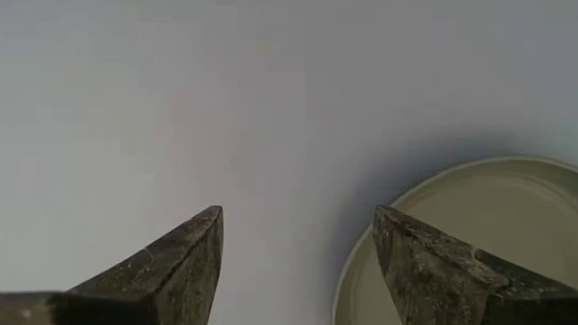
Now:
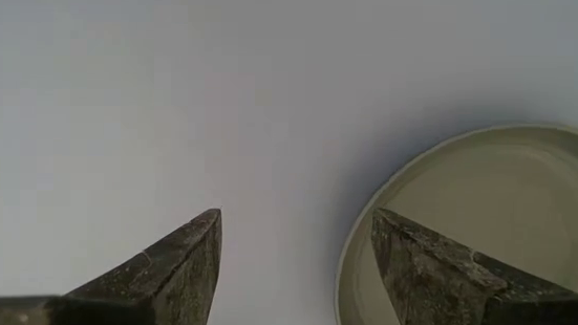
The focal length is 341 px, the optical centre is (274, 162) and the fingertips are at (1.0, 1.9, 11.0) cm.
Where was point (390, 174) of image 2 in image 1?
[392, 200]
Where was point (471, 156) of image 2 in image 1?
[469, 186]
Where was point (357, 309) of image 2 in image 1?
out of view
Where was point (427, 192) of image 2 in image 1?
[426, 217]
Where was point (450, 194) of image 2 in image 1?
[449, 221]
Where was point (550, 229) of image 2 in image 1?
[544, 259]
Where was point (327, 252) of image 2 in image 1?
[328, 268]
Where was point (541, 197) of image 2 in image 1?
[536, 229]
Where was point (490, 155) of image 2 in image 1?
[487, 186]
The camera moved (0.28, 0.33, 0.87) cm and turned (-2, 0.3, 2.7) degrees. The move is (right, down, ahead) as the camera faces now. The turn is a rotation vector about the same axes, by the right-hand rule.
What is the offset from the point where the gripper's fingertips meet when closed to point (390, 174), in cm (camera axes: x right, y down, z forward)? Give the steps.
Same point in image 1: (392, 200)
Lens distortion: small
Corrected for the turn = (392, 200) rotated by (2, -0.3, -2.7) degrees = (391, 182)
Disparity in y = 182 - 174 = 8 px, too small to triangulate
Estimated depth ≈ 20.4 cm
Right of the camera = (x - centre x) * depth / focal length = (390 - 274) * 20.4 / 341 = 6.9 cm
Down from the camera = (y - centre y) * depth / focal length = (174 - 162) * 20.4 / 341 = 0.7 cm
From the fingertips = (right, down, depth) - fingertips = (6.9, 0.7, 20.4) - (1.0, 1.9, 11.0) = (5.9, -1.2, 9.4) cm
Between the fingers? no
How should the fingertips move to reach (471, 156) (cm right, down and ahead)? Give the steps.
Same point in image 1: (469, 186)
Lens distortion: small
Corrected for the turn = (469, 186) rotated by (2, -0.3, -2.7) degrees = (467, 165)
Disparity in y = 165 - 156 = 9 px, too small to triangulate
Estimated depth ≈ 19.1 cm
Right of the camera ≈ 11.2 cm
Down from the camera ≈ -0.3 cm
From the fingertips = (right, down, depth) - fingertips = (11.2, -0.3, 19.1) - (1.0, 1.9, 11.0) = (10.2, -2.2, 8.1) cm
Between the fingers? no
